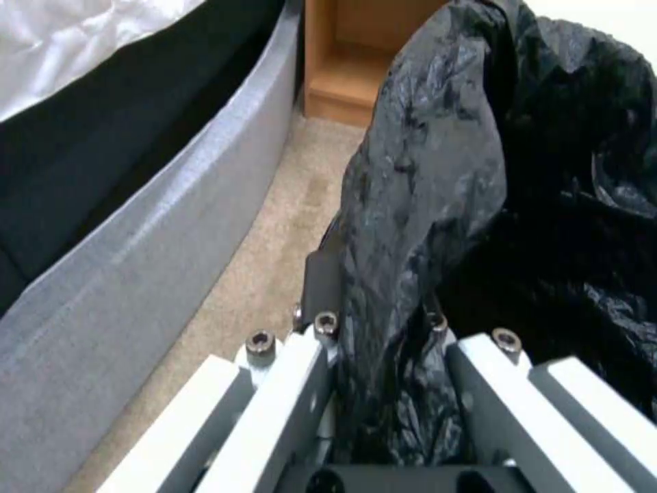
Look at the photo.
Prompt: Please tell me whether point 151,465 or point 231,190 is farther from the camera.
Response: point 231,190

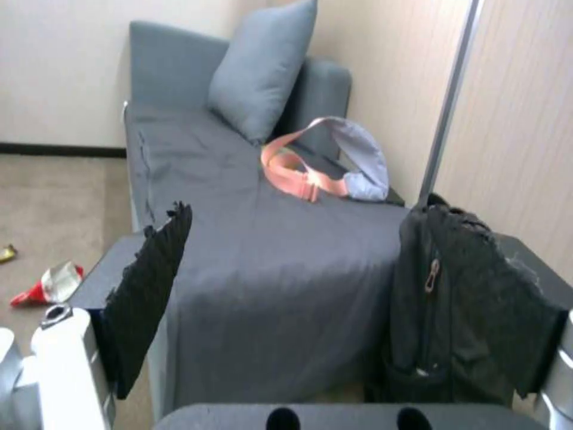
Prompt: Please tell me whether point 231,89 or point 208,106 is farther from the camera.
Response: point 208,106

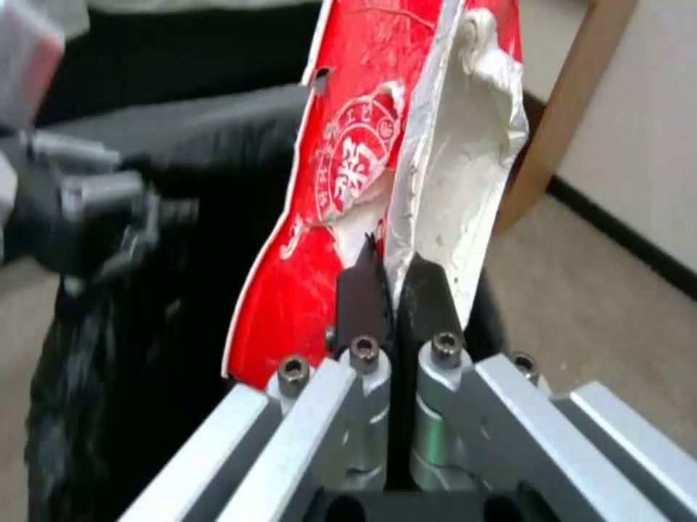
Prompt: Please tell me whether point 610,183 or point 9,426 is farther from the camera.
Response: point 610,183

